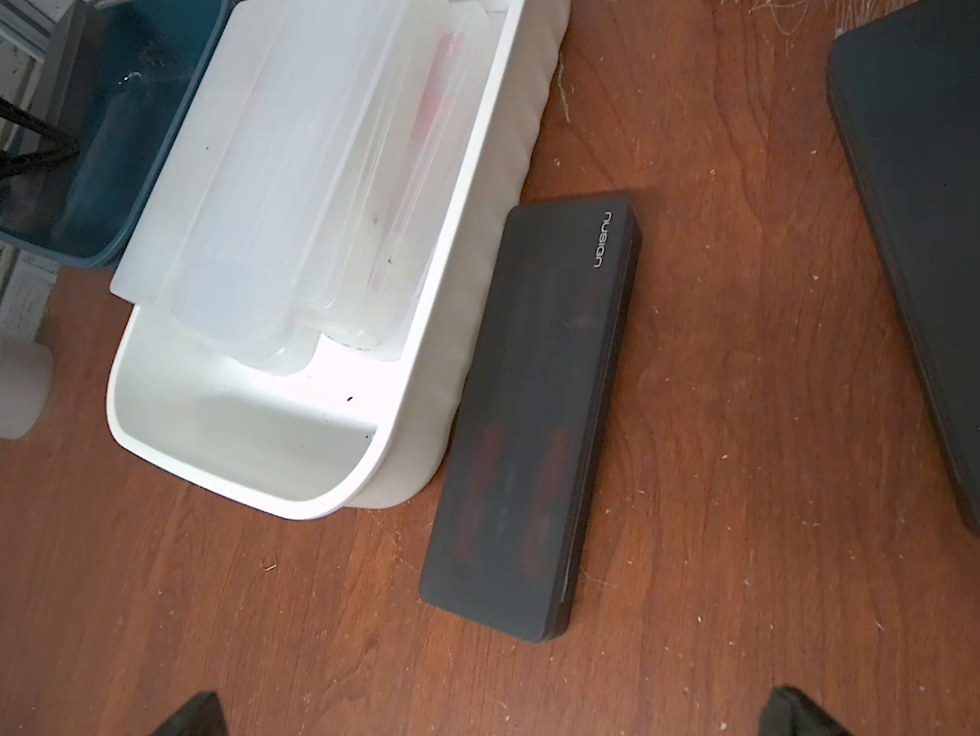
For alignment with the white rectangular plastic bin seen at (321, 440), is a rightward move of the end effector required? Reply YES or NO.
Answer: NO
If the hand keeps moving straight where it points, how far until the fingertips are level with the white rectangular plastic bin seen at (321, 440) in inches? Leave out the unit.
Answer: 9.2
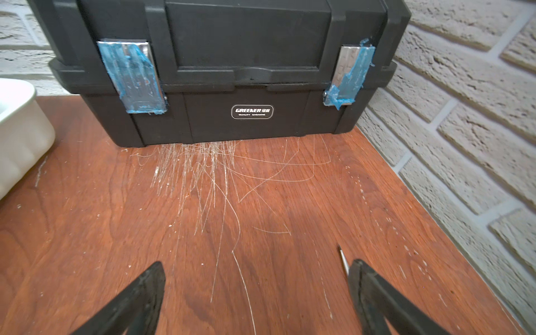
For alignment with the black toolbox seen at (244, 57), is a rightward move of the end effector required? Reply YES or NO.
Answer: NO
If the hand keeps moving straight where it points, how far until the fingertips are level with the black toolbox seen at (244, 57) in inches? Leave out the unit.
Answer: 6.6
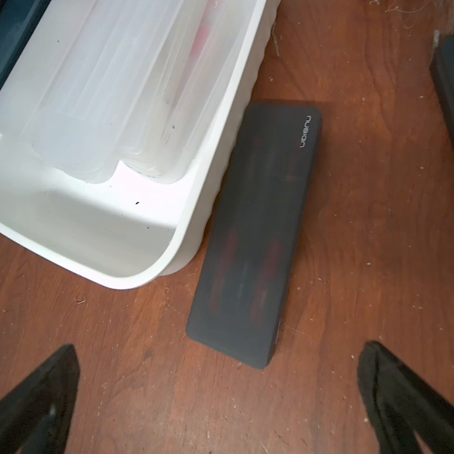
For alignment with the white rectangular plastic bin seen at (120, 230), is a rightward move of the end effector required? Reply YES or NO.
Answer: NO
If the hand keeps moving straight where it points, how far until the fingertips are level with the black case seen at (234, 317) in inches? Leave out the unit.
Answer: 3.7
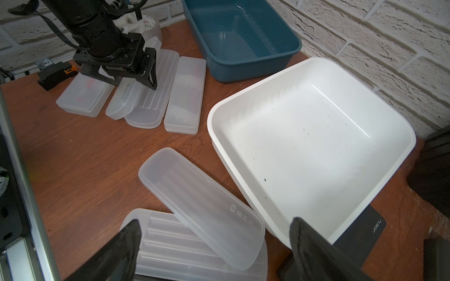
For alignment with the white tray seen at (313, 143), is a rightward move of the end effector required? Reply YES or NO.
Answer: YES
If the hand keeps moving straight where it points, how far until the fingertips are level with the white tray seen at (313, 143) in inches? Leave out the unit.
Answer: 9.1
